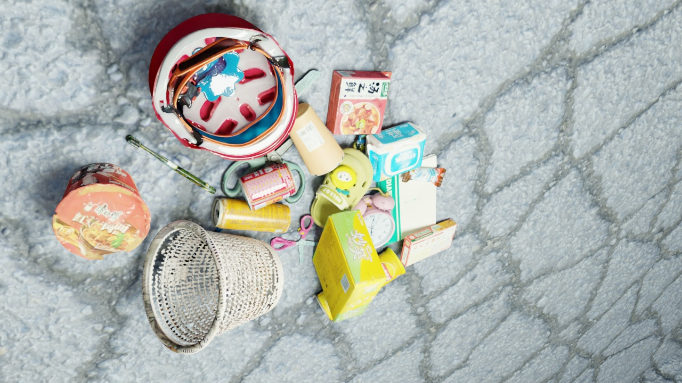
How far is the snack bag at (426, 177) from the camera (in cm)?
108.1
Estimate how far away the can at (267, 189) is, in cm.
90.6
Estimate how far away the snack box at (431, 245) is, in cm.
118.6
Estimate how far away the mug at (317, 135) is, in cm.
91.2
